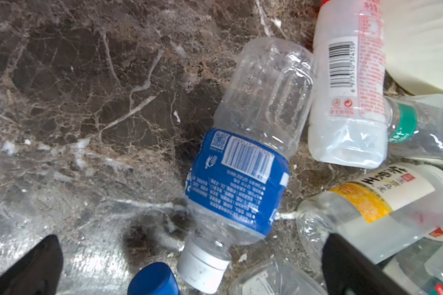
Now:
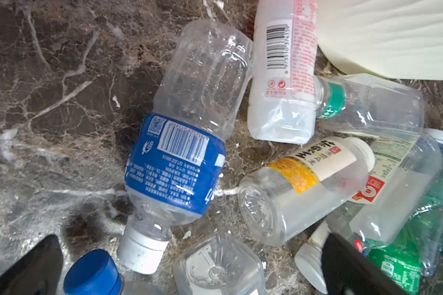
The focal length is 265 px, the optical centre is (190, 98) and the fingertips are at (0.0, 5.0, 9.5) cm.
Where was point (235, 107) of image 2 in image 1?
[300, 124]
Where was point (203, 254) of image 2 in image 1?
[260, 280]
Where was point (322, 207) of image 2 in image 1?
[394, 241]
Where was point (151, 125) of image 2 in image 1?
[214, 140]
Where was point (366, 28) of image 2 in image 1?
[441, 45]
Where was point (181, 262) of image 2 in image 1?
[237, 286]
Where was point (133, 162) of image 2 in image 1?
[196, 176]
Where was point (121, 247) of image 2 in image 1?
[181, 262]
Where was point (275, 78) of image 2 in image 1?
[341, 96]
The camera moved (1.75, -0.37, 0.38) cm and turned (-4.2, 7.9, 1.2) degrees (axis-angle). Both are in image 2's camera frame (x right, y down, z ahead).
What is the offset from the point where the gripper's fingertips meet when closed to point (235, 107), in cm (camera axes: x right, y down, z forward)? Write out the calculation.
In image 1: (300, 124)
Lens distortion: small
Corrected for the turn = (300, 124) rotated by (4.2, -7.9, -1.2) degrees = (259, 102)
Parallax in x = 259 − 235 = 24 px
Pixels from centre = 259 − 190 = 69 px
Depth = (focal length × move right − pixels from centre × move ahead) / parallax = (265 × 1.75 − 69 × 0.38) / 24 = (463.75 − 26.22) / 24 = 437.53 / 24 = 18.2 cm
Right of the camera = (x − centre x) × depth / focal length = (235 − 190) × 18.2 / 265 = 3.1 cm
Down from the camera = (y − centre y) × depth / focal length = (107 − 98) × 18.2 / 265 = 0.6 cm
Offset = (right, down, depth) − fingertips = (3.1, 0.6, 18.2) − (0.0, 5.0, 9.5) = (3.1, -4.4, 8.7) cm
Is that point where the fingertips would close? no
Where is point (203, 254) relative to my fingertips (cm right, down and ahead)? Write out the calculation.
In image 1: (260, 280)
Lens distortion: small
Corrected for the turn = (260, 280) rotated by (4.2, -7.9, -1.2) degrees = (223, 247)
Parallax in x = 223 − 203 = 20 px
Pixels from centre = 223 − 190 = 33 px
Depth = (focal length × move right − pixels from centre × move ahead) / parallax = (265 × 1.75 − 33 × 0.38) / 20 = (463.75 − 12.54) / 20 = 451.21 / 20 = 22.6 cm
Right of the camera ≈ 1.1 cm
Down from the camera ≈ 12.5 cm
Offset = (right, down, depth) − fingertips = (1.1, 12.5, 22.6) − (0.0, 5.0, 9.5) = (1.1, 7.5, 13.1) cm
Is that point where the fingertips would close? no
